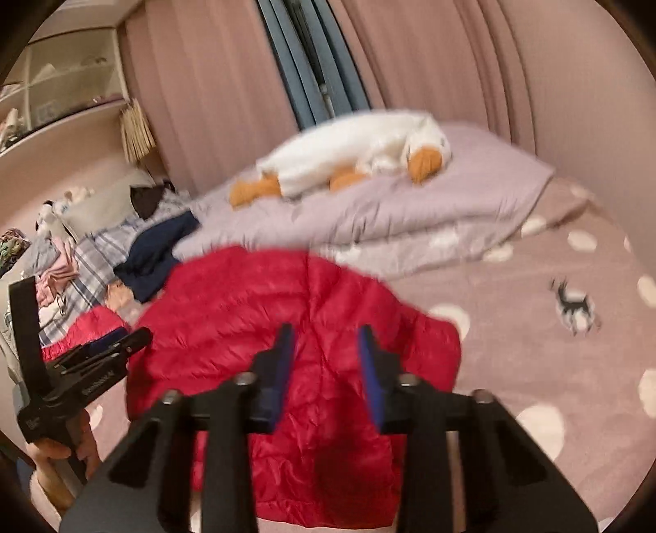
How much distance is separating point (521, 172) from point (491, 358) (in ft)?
1.569

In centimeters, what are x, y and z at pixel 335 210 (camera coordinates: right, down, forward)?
(1.4, -11.7, 49.3)

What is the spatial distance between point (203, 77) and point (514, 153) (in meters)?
1.600

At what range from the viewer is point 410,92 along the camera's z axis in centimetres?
94.0

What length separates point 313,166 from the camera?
637mm

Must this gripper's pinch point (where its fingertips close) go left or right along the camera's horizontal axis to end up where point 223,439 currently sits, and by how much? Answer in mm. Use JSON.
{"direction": "left", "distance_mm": 29}

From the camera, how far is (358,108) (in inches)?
40.44

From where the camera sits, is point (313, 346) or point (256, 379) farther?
point (313, 346)

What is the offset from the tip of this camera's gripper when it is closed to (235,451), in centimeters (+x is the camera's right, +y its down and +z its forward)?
(-2.4, 0.9, -8.2)

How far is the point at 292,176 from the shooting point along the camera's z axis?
0.656 metres

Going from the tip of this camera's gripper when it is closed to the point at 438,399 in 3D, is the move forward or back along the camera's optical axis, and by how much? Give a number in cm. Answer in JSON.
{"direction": "back", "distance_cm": 6.3}

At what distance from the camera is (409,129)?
624mm

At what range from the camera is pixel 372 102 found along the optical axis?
39.25 inches

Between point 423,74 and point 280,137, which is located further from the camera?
point 280,137

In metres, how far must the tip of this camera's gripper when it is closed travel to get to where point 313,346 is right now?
0.074

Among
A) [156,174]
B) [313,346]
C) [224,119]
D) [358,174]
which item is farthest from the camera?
[156,174]

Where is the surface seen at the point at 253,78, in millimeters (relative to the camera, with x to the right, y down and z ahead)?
(-401, -1020, 1025)

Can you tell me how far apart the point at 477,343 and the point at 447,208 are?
0.905 ft

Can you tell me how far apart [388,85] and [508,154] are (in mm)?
697

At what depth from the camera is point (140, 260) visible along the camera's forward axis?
2.199ft

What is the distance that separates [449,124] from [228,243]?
1.013 meters

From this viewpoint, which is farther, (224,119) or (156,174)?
(156,174)

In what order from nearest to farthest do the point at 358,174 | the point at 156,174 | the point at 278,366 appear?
the point at 278,366 < the point at 358,174 < the point at 156,174

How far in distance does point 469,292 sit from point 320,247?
0.954ft

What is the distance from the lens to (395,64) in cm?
86.7

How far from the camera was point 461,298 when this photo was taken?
1.008 ft

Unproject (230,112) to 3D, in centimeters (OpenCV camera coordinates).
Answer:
(-56.2, -89.7, 116.3)
